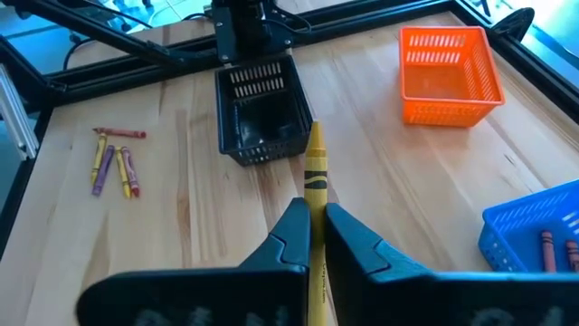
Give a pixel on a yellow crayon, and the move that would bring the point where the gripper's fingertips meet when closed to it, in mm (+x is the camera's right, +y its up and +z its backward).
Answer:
[316, 172], offset (-3, 15, 6)

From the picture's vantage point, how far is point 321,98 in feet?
1.447

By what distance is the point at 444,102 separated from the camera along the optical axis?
0.340 metres

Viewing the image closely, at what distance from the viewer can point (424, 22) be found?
520 mm

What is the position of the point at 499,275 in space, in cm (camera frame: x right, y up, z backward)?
(2.6, -1.5, -3.8)

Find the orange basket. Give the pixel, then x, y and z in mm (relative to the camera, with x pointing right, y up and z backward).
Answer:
(450, 62), at (234, 154, -442)

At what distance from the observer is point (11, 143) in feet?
1.461

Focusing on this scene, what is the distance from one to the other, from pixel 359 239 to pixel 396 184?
290 mm

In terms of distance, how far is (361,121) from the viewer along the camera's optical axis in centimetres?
40.6

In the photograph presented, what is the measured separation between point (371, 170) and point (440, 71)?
0.690ft

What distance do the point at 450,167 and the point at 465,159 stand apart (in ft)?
0.071

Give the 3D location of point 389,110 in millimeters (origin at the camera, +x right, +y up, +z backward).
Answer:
(132, 75, -413)

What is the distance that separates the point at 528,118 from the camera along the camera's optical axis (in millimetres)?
379

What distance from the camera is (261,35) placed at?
0.476 meters

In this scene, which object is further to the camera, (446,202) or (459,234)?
(446,202)

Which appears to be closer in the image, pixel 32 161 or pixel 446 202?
pixel 446 202

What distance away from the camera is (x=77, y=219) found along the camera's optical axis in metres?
0.364

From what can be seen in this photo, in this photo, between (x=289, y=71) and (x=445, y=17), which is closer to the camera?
(x=289, y=71)

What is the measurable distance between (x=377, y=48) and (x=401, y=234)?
1.068ft
